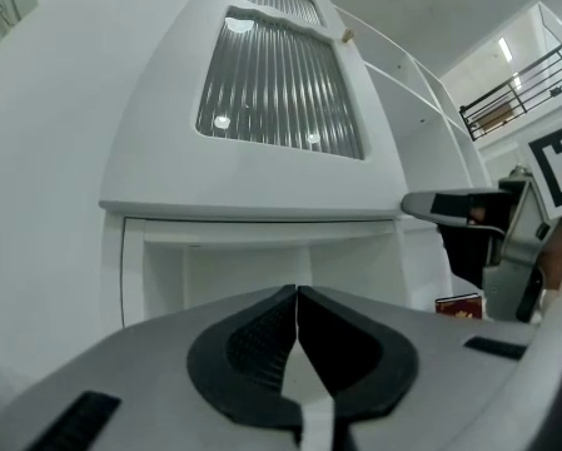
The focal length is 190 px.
Q1. door visible?
A1. Yes.

Q2. How far does the camera sit from point 250,257, in metres?
A2. 0.380

